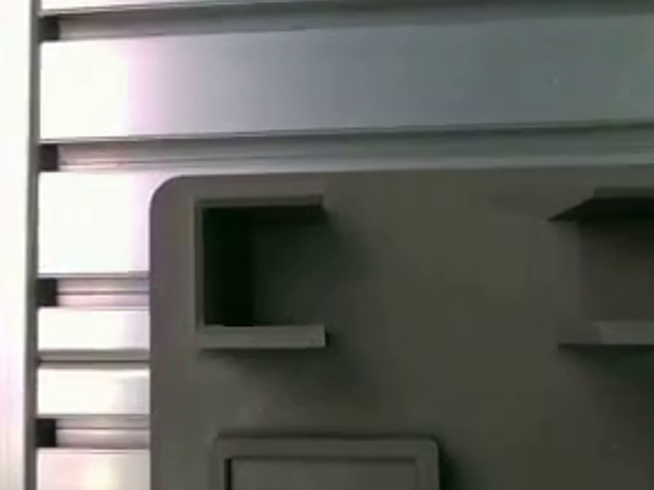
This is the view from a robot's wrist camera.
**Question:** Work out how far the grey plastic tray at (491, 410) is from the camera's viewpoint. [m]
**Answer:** 0.242 meters.

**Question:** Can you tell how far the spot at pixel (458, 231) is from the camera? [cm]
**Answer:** 24.6 centimeters.

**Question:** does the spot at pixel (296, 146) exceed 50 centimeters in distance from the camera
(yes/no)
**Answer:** No.

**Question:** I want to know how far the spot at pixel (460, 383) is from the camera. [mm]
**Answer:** 242 millimeters.

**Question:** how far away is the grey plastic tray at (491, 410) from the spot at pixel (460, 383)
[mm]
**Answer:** 10 millimeters.

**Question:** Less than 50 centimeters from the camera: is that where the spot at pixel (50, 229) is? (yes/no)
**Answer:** Yes.

